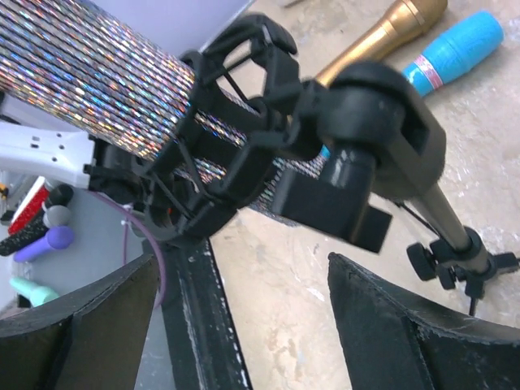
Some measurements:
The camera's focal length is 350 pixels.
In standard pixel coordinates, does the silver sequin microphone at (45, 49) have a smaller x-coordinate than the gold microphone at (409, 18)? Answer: yes
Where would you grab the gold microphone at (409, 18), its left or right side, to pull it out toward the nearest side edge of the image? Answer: right
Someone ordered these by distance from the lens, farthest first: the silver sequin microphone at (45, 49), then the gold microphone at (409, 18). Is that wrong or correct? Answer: wrong
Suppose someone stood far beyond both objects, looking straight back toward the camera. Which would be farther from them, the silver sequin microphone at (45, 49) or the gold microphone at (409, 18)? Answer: the silver sequin microphone
